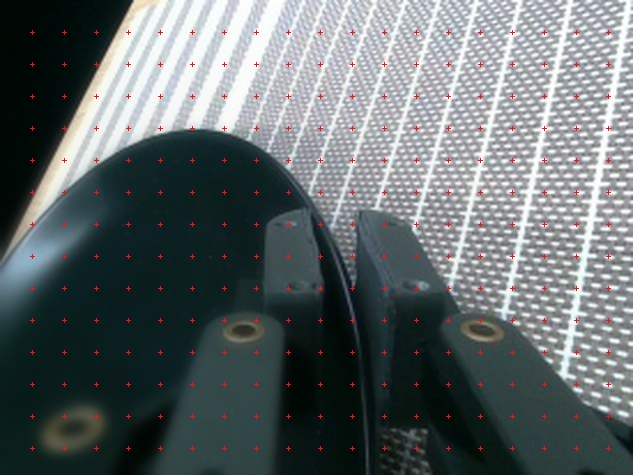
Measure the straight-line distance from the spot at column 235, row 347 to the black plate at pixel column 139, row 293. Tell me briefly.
Roughly 0.131 meters in a straight line.
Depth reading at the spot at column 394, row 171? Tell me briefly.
Its depth is about 0.135 meters.
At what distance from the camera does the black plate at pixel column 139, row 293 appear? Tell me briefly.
Depth: 0.182 meters.
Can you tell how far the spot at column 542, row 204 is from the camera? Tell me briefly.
The camera is 0.108 meters from the spot at column 542, row 204.
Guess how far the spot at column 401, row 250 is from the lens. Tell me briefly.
Maybe 0.087 meters.
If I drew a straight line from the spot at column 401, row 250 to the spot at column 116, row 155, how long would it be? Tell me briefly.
Somewhere around 0.138 meters.
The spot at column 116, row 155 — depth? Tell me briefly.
About 0.186 meters from the camera.
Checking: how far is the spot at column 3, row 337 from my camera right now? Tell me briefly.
Roughly 0.204 meters.
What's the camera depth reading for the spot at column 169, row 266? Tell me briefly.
About 0.176 meters.
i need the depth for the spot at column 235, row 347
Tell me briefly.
I'd estimate 0.064 meters.
